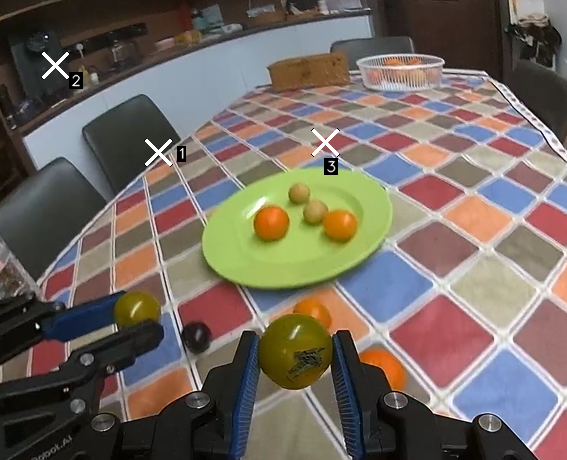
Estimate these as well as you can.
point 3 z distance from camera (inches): 22.2
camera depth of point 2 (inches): 42.3
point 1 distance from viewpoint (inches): 46.6
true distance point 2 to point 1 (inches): 29.8
